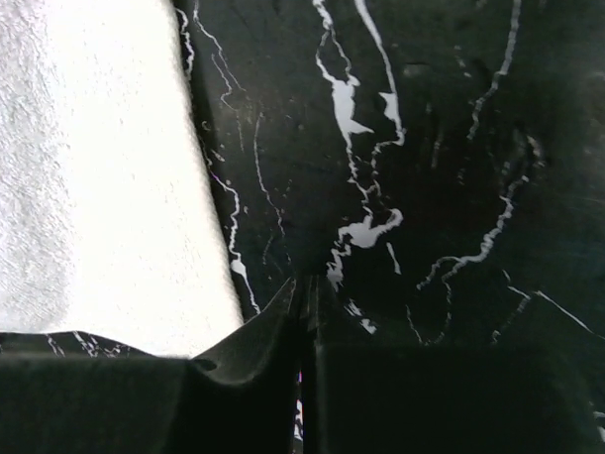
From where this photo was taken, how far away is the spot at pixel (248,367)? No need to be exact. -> The spot at pixel (248,367) sits about 3 in away.
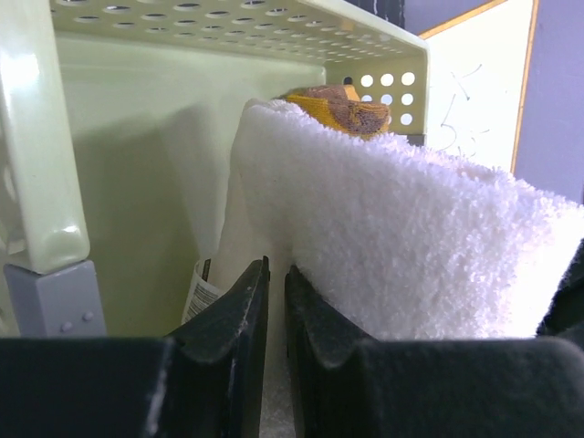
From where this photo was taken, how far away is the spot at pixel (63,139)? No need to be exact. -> The spot at pixel (63,139) sits about 3 in away.
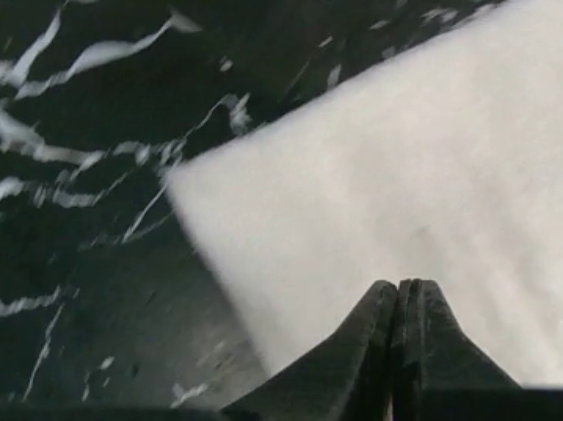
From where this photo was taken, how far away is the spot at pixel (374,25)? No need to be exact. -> The spot at pixel (374,25) sits about 10 in away.
